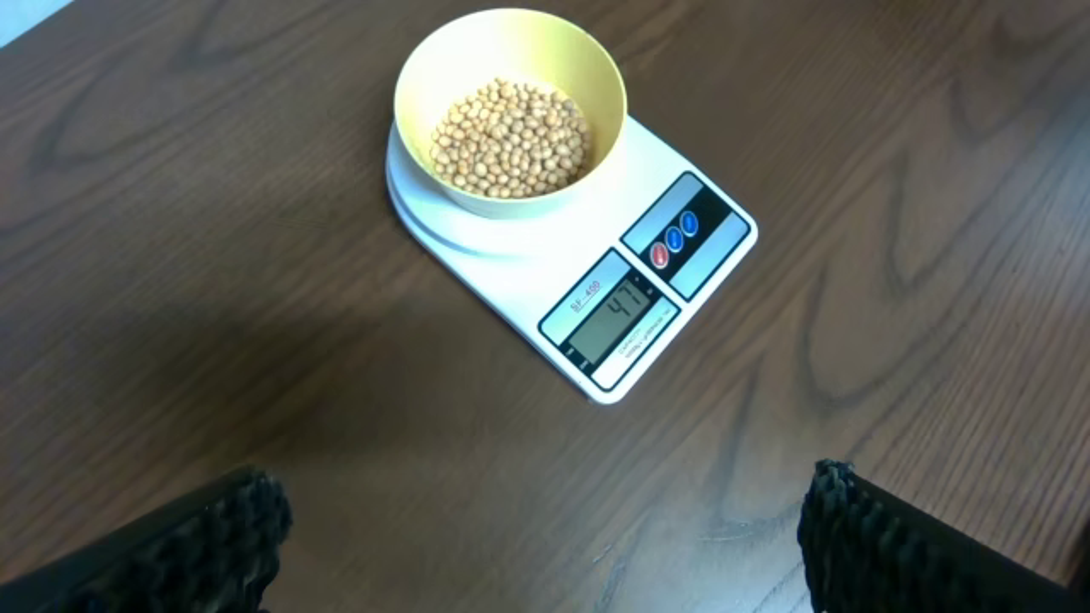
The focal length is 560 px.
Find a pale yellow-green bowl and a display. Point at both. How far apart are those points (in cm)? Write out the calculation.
Pale yellow-green bowl: pixel (513, 43), depth ≈ 31.4 cm
Display: pixel (622, 307), depth ≈ 31.7 cm
Gap across the image ≈ 16.3 cm
Depth gap = 31.7 - 31.4 = 0.3 cm
Distance = √(gap across the image² + depth gap²) = √(16.3² + 0.3²) = 16.3 cm
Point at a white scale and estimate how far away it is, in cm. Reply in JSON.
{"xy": [600, 273], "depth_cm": 32.0}
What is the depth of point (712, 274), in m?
0.33
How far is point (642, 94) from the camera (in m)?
0.39
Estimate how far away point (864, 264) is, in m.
0.35
